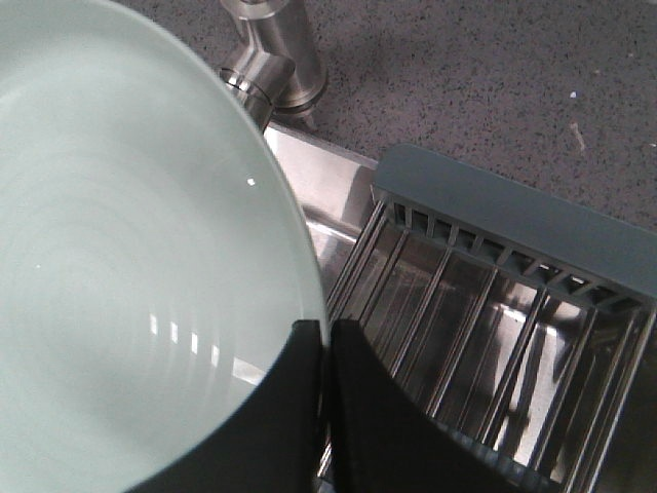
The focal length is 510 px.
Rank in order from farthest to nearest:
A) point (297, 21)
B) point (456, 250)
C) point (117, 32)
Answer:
point (456, 250) → point (297, 21) → point (117, 32)

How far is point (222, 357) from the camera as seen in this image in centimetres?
15.5

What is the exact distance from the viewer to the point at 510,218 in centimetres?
31.2

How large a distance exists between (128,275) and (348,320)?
8.4 centimetres

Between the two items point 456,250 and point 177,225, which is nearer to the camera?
point 177,225

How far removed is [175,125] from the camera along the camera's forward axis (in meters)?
0.153

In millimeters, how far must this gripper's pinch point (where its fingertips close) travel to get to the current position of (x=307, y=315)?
20

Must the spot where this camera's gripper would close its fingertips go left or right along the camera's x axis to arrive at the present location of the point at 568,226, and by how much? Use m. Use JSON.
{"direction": "right", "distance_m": 0.143}

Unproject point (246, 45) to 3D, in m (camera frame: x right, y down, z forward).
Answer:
(-0.046, -0.104, 0.293)

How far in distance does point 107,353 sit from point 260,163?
0.085m

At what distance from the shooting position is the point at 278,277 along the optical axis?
0.146 metres

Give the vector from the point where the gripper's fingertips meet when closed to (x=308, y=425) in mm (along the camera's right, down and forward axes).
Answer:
(-3, -1, -45)

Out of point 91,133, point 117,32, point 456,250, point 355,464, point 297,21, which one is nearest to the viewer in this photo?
point 355,464

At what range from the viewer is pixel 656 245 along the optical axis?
0.974ft

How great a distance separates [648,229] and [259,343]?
261 millimetres

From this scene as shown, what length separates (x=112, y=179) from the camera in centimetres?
16.4

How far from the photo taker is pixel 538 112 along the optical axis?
13.26 inches

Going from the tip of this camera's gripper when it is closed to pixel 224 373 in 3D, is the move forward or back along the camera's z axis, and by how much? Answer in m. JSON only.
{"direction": "forward", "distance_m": 0.034}

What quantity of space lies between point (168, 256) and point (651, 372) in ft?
0.964

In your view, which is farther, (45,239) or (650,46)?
(650,46)

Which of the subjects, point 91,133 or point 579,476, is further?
point 579,476

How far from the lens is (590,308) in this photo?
0.314 m

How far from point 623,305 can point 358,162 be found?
0.184m

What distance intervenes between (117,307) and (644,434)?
0.294m

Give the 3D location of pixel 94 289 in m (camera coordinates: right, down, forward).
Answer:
(-0.076, 0.020, 0.168)

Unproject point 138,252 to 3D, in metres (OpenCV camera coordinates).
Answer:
(-0.060, 0.008, 0.163)

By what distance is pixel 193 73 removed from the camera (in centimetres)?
14.1
